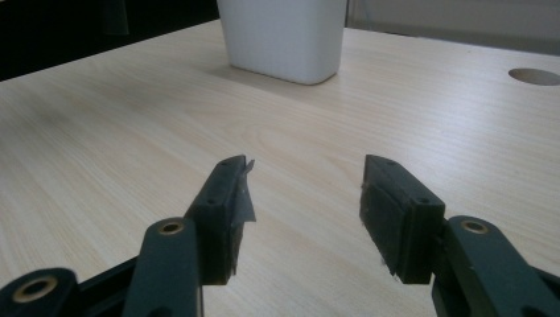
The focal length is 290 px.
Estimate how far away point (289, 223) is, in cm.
17.3
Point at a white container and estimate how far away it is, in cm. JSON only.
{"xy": [283, 33], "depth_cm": 29.7}
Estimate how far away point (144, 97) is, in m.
0.322
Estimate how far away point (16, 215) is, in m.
0.190
